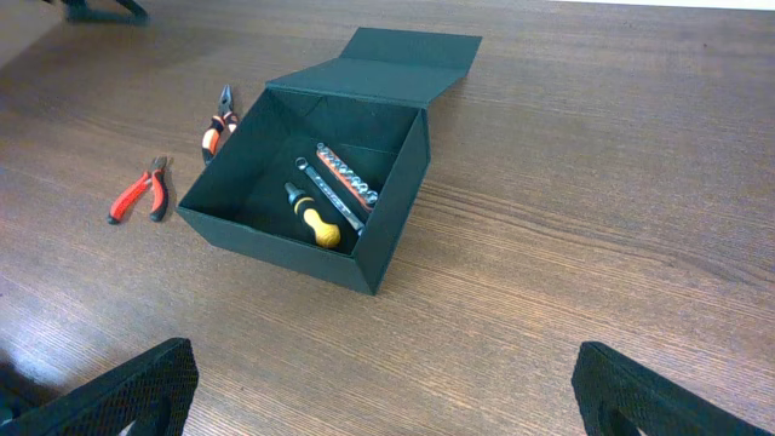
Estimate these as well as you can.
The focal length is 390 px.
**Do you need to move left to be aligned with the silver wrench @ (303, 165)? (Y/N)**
Y

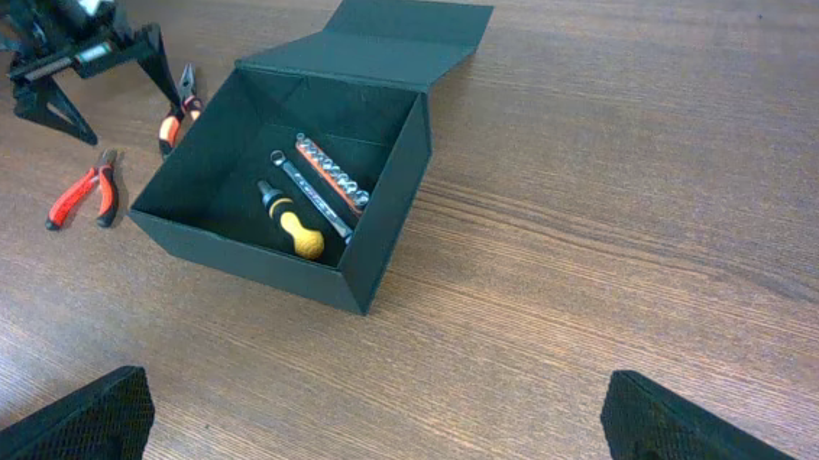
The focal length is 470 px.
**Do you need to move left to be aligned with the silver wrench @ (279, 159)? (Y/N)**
Y

